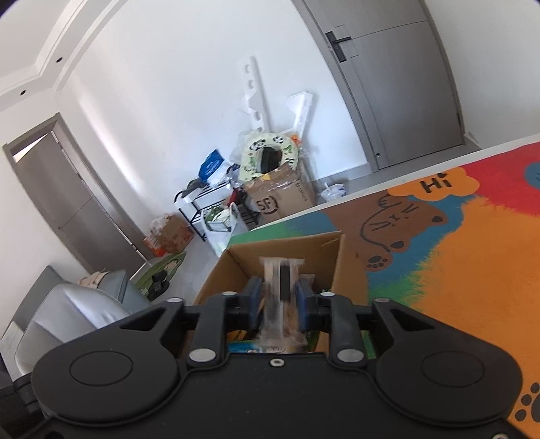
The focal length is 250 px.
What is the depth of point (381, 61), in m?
1.323
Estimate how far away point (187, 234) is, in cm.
243.8
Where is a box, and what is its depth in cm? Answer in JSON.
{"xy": [280, 192], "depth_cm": 171.3}
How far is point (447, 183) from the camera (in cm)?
34.5
